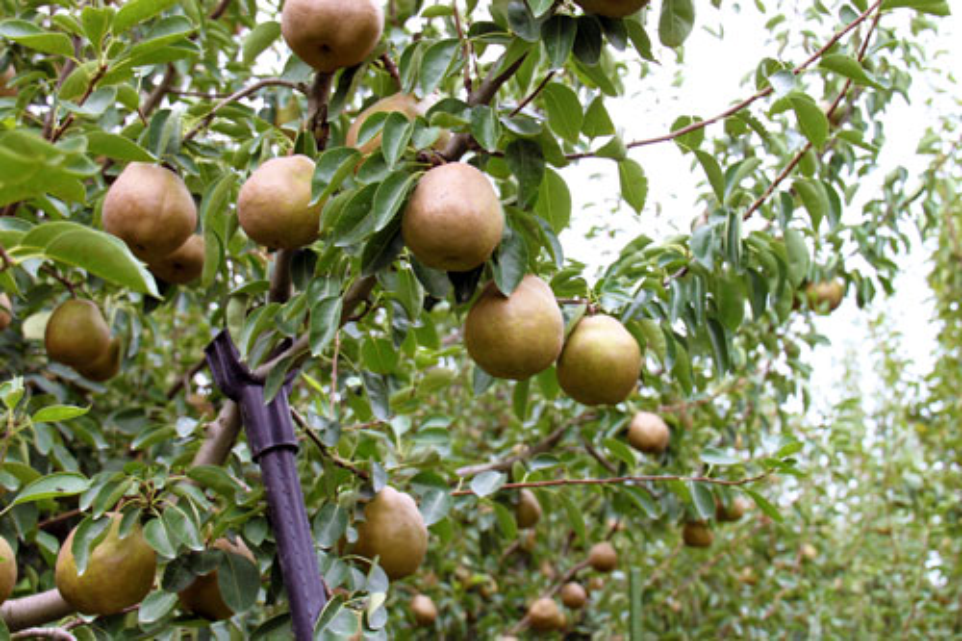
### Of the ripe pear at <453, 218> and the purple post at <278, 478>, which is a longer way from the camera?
The purple post is the farther one.

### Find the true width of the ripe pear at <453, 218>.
It measures about 7.2 cm.

